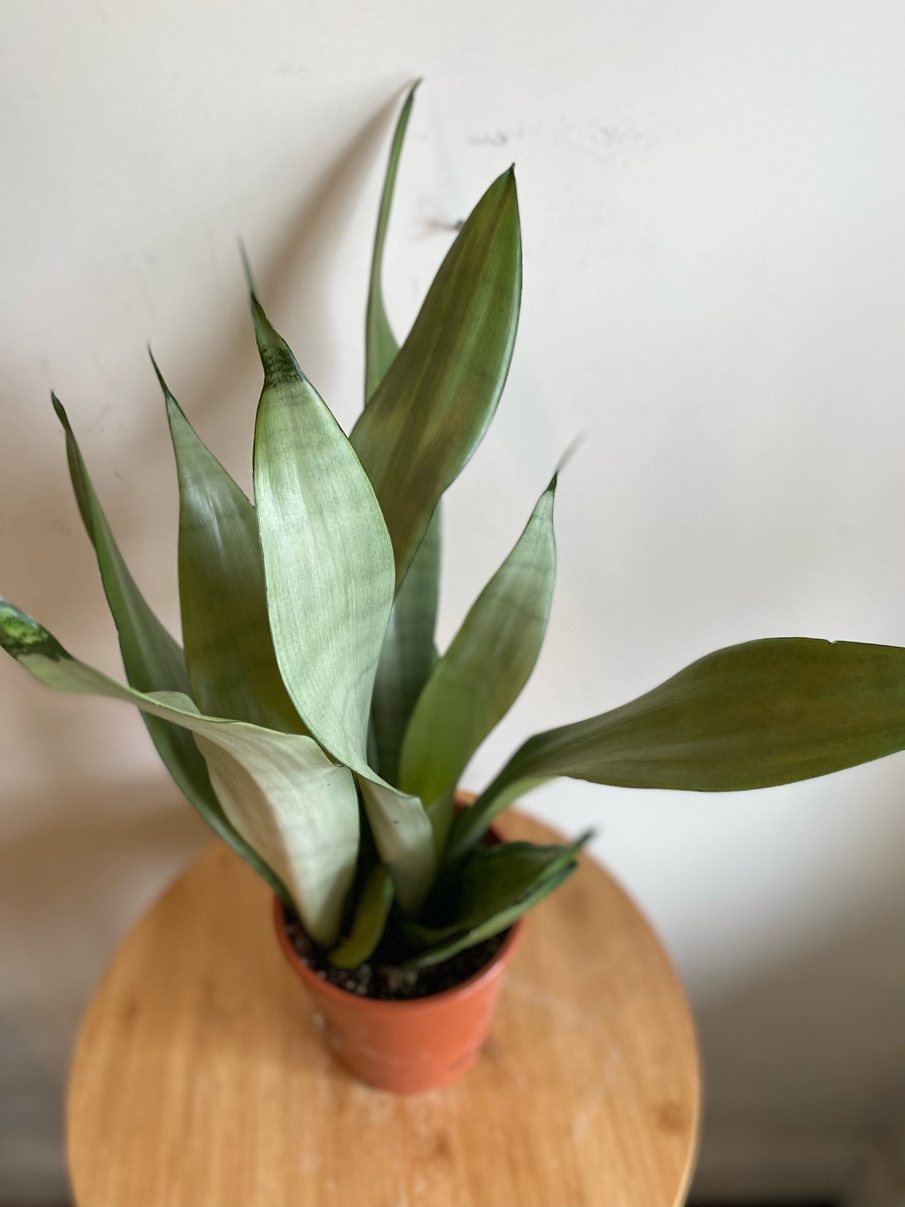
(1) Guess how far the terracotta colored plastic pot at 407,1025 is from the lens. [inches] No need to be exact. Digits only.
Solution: 27
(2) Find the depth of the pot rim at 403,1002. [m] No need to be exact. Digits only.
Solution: 0.68
